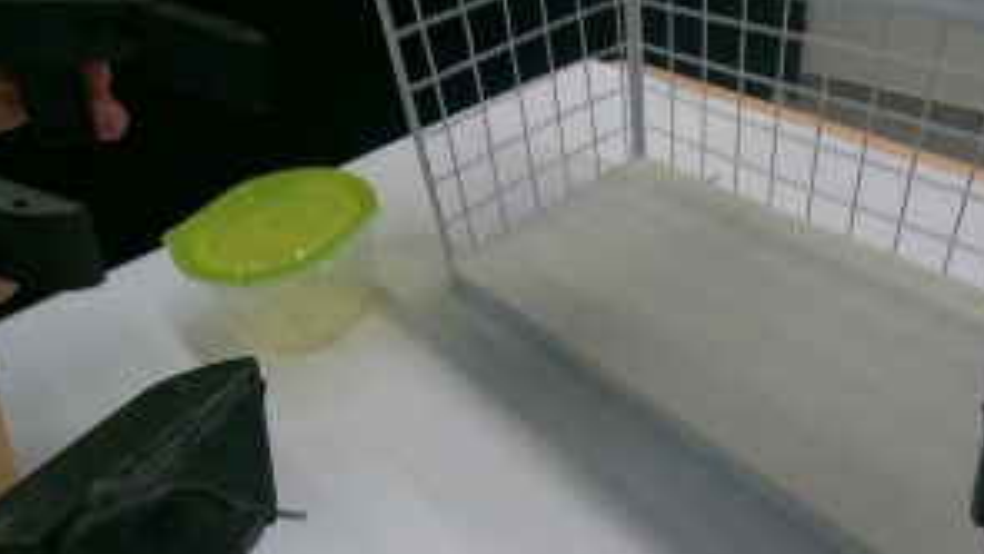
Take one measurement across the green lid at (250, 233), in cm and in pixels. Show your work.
Physical size ≈ 10.2 cm
Endpoints: (174, 259), (370, 193)
Apparent size = √((370 − 174)² + (259 − 193)²) = 207 px
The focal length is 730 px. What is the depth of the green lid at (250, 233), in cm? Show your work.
Distance from the camera = focal length × physical size / apparent size = 730 × 10.2 / 207 = 36.0 cm
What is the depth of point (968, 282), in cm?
33.8
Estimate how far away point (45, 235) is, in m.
0.15
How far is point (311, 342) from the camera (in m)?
0.39
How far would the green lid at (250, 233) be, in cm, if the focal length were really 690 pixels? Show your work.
Distance from the camera = focal length × physical size / apparent size = 690 × 10.2 / 207 = 34.0 cm
